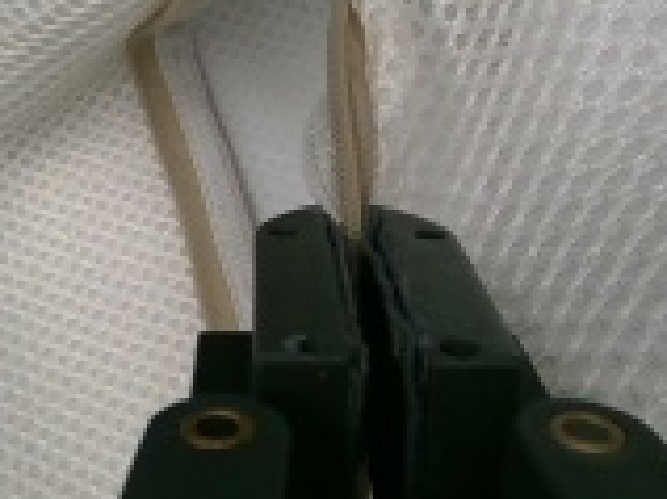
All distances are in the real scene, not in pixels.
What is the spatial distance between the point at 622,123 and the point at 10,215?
12.6 centimetres

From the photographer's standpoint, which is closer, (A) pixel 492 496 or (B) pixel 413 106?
(A) pixel 492 496

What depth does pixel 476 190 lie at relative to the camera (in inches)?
6.43

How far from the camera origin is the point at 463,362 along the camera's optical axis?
78 millimetres

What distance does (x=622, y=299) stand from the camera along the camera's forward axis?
15.0 centimetres

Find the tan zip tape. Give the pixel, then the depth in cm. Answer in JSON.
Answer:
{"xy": [346, 106], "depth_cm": 15.7}

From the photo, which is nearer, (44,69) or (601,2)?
(601,2)

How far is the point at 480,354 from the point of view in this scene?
0.080 m

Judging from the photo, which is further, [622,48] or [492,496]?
[622,48]

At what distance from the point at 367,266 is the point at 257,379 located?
3.4 centimetres

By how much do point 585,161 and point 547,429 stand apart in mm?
94

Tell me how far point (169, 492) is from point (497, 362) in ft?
0.098

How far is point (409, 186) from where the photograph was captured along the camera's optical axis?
161mm

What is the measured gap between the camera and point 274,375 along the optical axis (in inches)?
3.08

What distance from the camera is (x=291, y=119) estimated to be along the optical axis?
8.03 inches

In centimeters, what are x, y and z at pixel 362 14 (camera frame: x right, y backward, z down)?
(0.5, -15.8, -4.1)

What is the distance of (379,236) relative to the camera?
0.111 m

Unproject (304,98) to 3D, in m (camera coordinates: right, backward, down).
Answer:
(-0.007, -0.204, -0.034)
